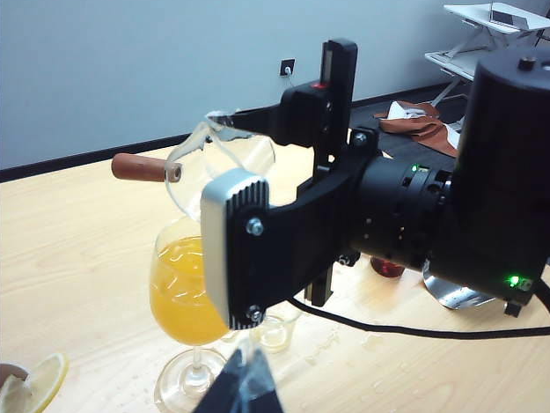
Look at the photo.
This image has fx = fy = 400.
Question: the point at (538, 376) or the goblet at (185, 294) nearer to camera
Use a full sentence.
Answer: In the depth comparison of the point at (538, 376) and the goblet at (185, 294), the closer one is the goblet at (185, 294).

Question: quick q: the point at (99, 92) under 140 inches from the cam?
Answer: yes

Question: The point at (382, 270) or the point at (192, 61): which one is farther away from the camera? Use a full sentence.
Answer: In this photo, of the point at (382, 270) and the point at (192, 61), the more distant one is the point at (192, 61).

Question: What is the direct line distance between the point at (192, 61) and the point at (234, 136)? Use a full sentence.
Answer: The actual distance between the point at (192, 61) and the point at (234, 136) is close to 74.6 inches.

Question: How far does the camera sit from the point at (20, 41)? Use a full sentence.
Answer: The point at (20, 41) appears at a camera distance of 59.4 inches.

